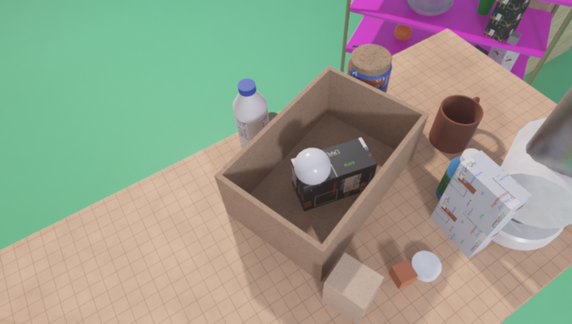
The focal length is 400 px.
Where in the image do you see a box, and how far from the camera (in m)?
(342, 176), 0.637 m

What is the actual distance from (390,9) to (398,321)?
137.0cm

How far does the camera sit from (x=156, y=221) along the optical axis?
0.692 m

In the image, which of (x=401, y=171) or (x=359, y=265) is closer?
(x=359, y=265)

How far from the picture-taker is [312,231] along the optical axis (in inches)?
26.20

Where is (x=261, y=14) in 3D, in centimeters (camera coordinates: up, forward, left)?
(86.7, 234.2, 14.5)

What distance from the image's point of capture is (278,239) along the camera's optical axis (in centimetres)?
60.8

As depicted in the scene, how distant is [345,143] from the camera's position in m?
0.670

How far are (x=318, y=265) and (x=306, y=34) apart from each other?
1863 millimetres

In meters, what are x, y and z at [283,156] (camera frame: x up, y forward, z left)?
(0.010, 0.750, 0.004)

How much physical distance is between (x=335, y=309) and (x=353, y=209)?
159 millimetres

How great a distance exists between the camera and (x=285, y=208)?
0.693 meters

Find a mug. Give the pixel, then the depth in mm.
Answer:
(452,131), 703 mm

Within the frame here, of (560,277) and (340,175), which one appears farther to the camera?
(560,277)

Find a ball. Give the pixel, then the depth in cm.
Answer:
(312, 166), 58.4 cm

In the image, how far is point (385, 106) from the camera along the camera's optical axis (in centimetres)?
69.2

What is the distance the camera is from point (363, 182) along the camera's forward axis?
2.226ft

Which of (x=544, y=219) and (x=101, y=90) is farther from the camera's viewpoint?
(x=101, y=90)

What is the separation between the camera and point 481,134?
2.532 ft

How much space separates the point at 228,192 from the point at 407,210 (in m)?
0.309

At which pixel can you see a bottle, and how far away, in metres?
[249,111], 0.674 metres
